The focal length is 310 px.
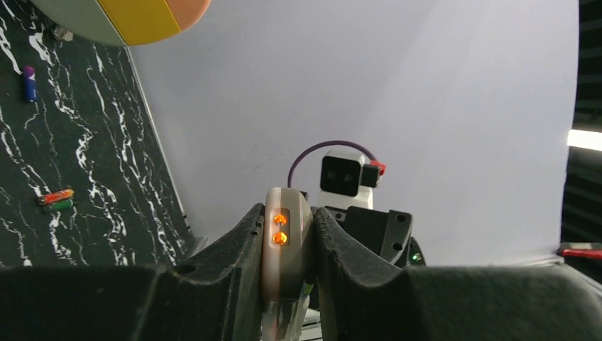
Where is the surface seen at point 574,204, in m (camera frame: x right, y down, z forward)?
(2.142, 0.241, 2.323)

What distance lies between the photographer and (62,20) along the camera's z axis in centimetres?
39.5

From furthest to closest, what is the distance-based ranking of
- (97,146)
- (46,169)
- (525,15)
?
(525,15), (97,146), (46,169)

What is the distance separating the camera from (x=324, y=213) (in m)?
0.130

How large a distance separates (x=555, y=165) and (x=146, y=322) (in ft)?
3.205

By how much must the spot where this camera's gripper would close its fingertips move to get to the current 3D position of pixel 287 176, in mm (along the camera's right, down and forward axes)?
(-18, -10, 618)

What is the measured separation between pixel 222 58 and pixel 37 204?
1.571ft

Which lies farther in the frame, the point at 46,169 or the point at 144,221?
the point at 144,221

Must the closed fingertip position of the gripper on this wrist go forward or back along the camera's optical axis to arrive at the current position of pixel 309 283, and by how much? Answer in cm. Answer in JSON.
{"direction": "back", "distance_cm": 3.4}

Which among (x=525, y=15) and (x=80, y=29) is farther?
(x=525, y=15)

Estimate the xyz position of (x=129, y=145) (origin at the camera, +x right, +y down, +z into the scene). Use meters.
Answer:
(-0.304, -0.050, 0.559)

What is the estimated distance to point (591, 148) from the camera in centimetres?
205.7

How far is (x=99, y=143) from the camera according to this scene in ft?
1.557

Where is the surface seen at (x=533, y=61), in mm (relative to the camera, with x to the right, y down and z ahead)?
(535, -252, 680)

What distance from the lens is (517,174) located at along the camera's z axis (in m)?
0.761

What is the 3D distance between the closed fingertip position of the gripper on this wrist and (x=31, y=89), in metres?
0.394

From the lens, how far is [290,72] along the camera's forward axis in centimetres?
70.3

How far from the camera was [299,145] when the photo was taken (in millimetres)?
744

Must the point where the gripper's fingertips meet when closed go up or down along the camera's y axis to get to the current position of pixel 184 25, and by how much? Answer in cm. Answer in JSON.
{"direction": "up", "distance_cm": 22.8}

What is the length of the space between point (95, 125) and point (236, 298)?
51.0 cm

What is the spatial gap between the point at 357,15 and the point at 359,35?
0.042 meters

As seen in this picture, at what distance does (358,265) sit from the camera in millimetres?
77

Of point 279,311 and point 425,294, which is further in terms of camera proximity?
point 279,311

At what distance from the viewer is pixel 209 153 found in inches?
29.59

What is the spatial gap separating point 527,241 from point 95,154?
3.359ft

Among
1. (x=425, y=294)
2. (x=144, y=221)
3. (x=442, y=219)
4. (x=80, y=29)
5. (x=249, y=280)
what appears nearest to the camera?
(x=425, y=294)

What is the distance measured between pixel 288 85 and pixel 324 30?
0.469 feet
